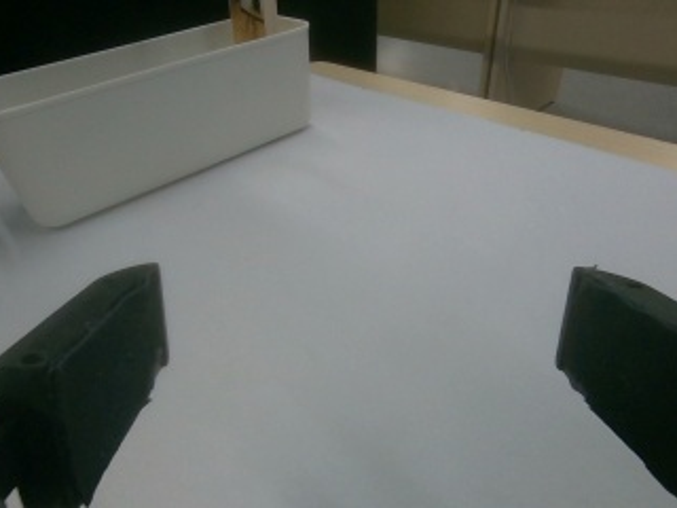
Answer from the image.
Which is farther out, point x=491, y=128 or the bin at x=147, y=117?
point x=491, y=128
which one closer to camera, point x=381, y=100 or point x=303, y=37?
point x=303, y=37
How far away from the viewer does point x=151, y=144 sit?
about 13.9 inches
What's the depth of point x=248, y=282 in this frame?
about 11.2 inches
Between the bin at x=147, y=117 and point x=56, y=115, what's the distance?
about 2.4 inches
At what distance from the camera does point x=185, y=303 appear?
about 10.7 inches
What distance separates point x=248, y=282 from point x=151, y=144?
about 6.1 inches
